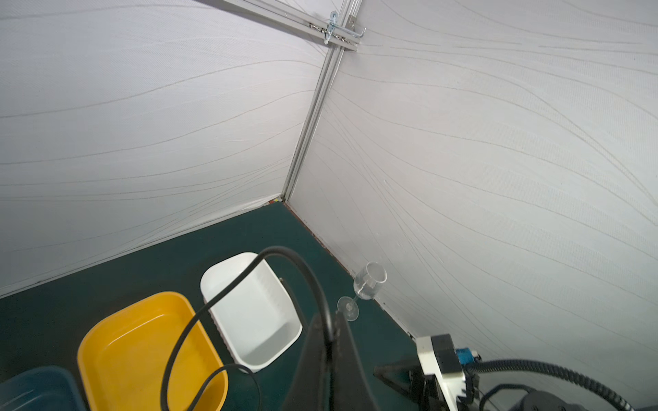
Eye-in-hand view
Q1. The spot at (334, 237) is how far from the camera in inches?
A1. 34.4 inches.

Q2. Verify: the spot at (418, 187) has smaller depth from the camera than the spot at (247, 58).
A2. Nope.

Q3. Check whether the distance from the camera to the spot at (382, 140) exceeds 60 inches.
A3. Nope.

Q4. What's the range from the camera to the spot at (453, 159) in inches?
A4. 22.1 inches.

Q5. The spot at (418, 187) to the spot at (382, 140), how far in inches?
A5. 6.4 inches.

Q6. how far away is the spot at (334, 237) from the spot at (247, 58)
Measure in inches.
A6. 23.7 inches.

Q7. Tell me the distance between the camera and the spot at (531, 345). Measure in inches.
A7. 21.6 inches.

